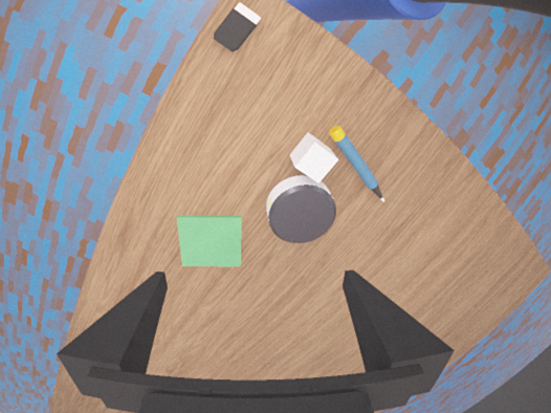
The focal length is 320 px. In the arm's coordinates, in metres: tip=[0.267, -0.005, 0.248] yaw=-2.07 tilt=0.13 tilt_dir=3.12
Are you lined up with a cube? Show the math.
Cube: at (313, 157)
Where the gripper would land: (242, 139)
Error right in the image ≈ 0.076 m
Error up in the image ≈ -0.011 m
Image right, in the arm's axes = (cos(yaw), sin(yaw)) = (cos(-2.07), sin(-2.07)) = (-0.479, -0.878)
Image up, in the arm's axes = (-sin(yaw), cos(yaw)) = (0.878, -0.479)
Move = error right × image right + error up × image up = 0.076 × (-0.479, -0.878) + (-0.011) × (0.878, -0.479) = (-0.046, -0.061) m
Target = tip + move = (0.267, -0.005) + (-0.046, -0.061) = (0.221, -0.066) m
Distance to move = √((-0.046)² + (-0.061)²) = 0.076 m
Lined up (within 0.02 m)? 0.076 ≥ 0.02, so no
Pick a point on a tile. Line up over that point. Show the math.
Tile: at (210, 240)
Where the gripper would land: (242, 139)
Error right in the image ≈ -0.048 m
Error up in the image ≈ -0.140 m
Image right, in the arm's axes = (cos(yaw), sin(yaw)) = (cos(-2.07), sin(-2.07)) = (-0.479, -0.878)
Image up, in the arm's axes = (-sin(yaw), cos(yaw)) = (0.878, -0.479)
Move = error right × image right + error up × image up = -0.048 × (-0.479, -0.878) + (-0.140) × (0.878, -0.479) = (-0.100, 0.109) m
Target = tip + move = (0.267, -0.005) + (-0.100, 0.109) = (0.167, 0.104) m
Distance to move = √((-0.100)² + 0.109²) = 0.148 m
Lined up before the move (within 0.02 m)? 0.148 ≥ 0.02, so no
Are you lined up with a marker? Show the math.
Marker: at (355, 159)
Where the gripper would land: (242, 139)
Error right in the image ≈ 0.135 m
Error up in the image ≈ -0.021 m
Image right, in the arm's axes = (cos(yaw), sin(yaw)) = (cos(-2.07), sin(-2.07)) = (-0.479, -0.878)
Image up, in the arm's axes = (-sin(yaw), cos(yaw)) = (0.878, -0.479)
Move = error right × image right + error up × image up = 0.135 × (-0.479, -0.878) + (-0.021) × (0.878, -0.479) = (-0.083, -0.108) m
Target = tip + move = (0.267, -0.005) + (-0.083, -0.108) = (0.184, -0.113) m
Distance to move = √((-0.083)² + (-0.108)²) = 0.136 m
Lined up (within 0.02 m)? 0.136 ≥ 0.02, so no
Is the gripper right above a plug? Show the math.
Plug: at (236, 27)
Where the gripper would land: (242, 139)
Error right in the image ≈ -0.005 m
Error up in the image ≈ 0.127 m
Image right, in the arm's axes = (cos(yaw), sin(yaw)) = (cos(-2.07), sin(-2.07)) = (-0.479, -0.878)
Image up, in the arm's axes = (-sin(yaw), cos(yaw)) = (0.878, -0.479)
Move = error right × image right + error up × image up = -0.005 × (-0.479, -0.878) + 0.127 × (0.878, -0.479) = (0.114, -0.056) m
Target = tip + move = (0.267, -0.005) + (0.114, -0.056) = (0.381, -0.061) m
Distance to move = √(0.114² + (-0.056)²) = 0.127 m
Lined up (within 0.02 m)? 0.127 ≥ 0.02, so no
